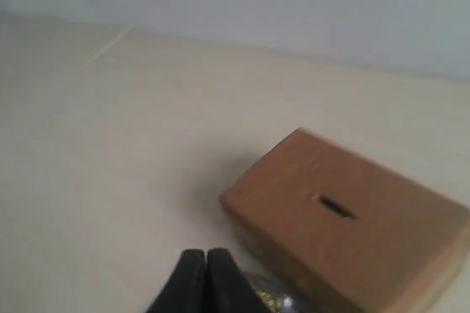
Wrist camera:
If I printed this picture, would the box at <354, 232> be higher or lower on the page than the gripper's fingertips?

higher

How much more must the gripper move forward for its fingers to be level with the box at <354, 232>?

22.3 cm

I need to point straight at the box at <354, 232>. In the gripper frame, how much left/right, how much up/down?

13.8 cm to the right / 11.2 cm down

